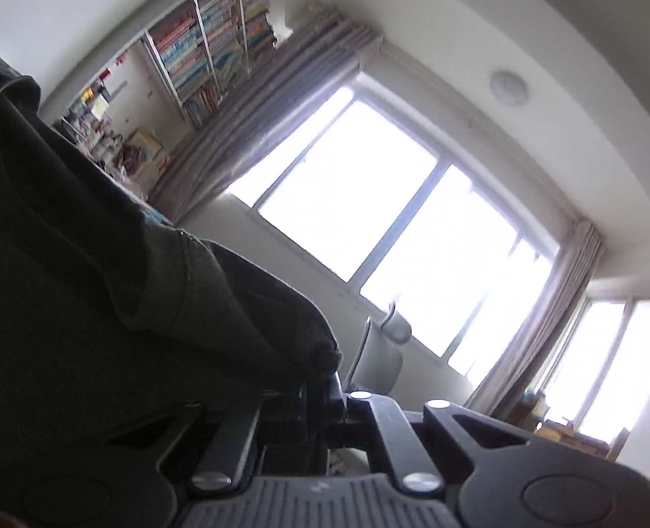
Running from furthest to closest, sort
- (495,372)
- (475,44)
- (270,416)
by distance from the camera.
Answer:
(495,372) > (475,44) > (270,416)

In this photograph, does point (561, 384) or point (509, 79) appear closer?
point (509, 79)

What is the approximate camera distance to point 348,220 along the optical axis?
7.152 ft

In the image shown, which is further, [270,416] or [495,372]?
[495,372]

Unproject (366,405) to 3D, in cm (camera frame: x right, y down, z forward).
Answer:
(1.2, 3.9, 9.4)

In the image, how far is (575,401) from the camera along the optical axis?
5.772 feet

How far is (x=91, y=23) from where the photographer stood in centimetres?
92.7

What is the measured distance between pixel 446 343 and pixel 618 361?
3.946 ft

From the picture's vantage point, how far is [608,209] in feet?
6.091

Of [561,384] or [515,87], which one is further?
[561,384]

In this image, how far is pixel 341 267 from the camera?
2.132m

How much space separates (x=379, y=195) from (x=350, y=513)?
7.404 feet

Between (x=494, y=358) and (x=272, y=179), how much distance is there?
6.059 feet

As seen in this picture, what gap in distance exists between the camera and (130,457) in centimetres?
5.6

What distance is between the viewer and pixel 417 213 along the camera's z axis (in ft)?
7.324

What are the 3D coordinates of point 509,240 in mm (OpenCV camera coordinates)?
(1300, -182, 2295)

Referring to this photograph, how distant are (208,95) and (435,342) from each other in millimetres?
2037

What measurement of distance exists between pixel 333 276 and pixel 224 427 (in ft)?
6.627

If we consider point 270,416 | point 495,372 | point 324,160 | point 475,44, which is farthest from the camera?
point 324,160

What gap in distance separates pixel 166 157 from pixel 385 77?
1479 mm

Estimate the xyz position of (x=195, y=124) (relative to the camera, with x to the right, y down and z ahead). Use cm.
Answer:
(-76.2, -84.8, 194.1)

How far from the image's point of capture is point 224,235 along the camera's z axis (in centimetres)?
203.6

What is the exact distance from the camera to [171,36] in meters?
1.271
